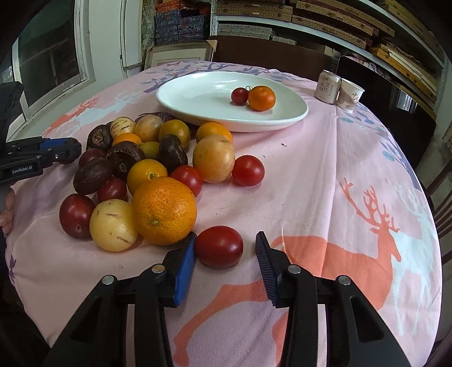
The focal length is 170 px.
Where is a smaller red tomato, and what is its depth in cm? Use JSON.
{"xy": [187, 175], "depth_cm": 13.5}
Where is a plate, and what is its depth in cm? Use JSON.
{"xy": [198, 98], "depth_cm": 28.4}
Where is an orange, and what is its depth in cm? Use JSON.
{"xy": [163, 204], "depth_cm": 10.1}
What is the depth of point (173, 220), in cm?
10.0
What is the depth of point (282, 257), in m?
0.085
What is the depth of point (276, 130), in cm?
23.3
